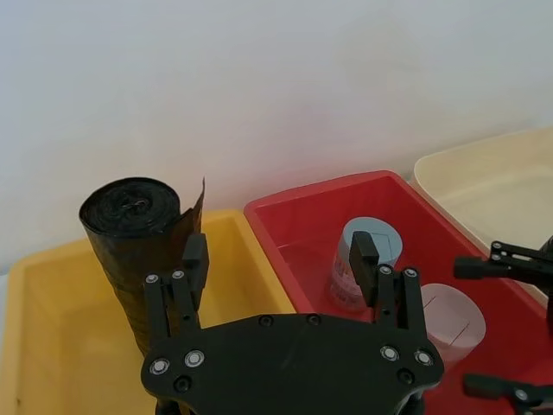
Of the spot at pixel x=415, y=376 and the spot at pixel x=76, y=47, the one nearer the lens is the spot at pixel x=415, y=376.
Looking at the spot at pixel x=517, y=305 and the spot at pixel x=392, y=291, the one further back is the spot at pixel x=517, y=305.
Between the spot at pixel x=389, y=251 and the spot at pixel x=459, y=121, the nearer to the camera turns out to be the spot at pixel x=389, y=251.
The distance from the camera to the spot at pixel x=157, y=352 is 9.7 cm.
